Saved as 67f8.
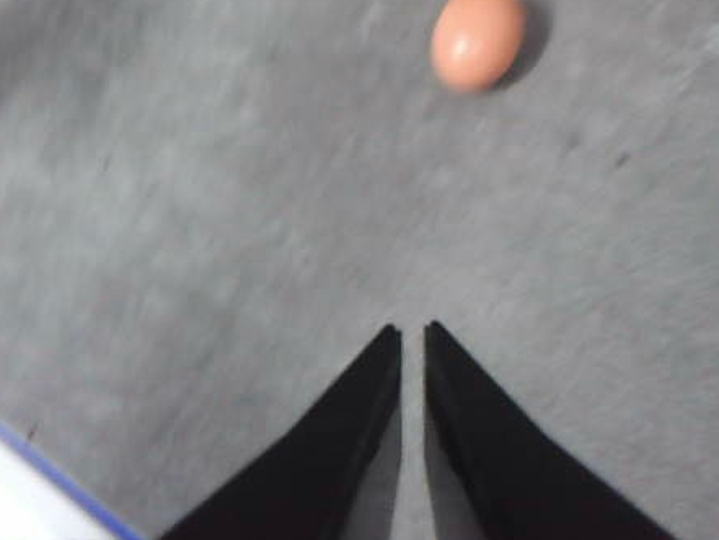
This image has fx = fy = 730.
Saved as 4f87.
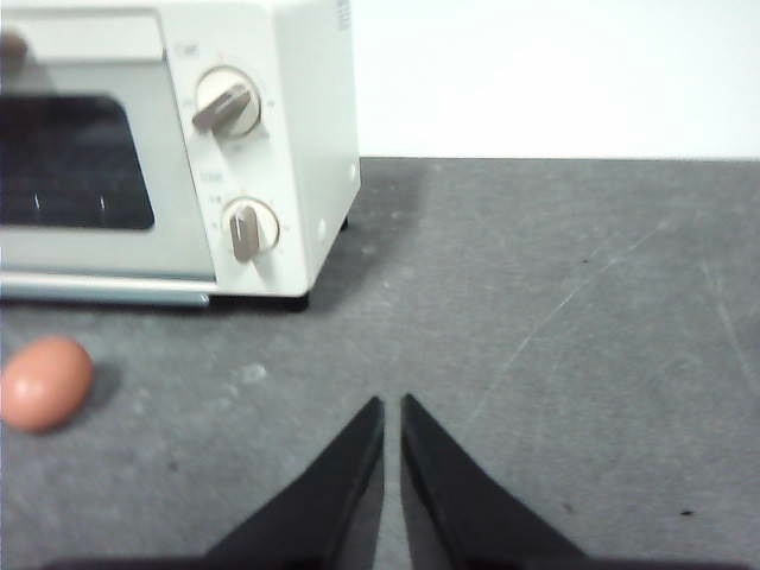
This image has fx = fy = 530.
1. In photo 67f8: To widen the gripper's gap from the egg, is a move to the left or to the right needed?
left
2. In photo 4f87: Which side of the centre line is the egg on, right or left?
left
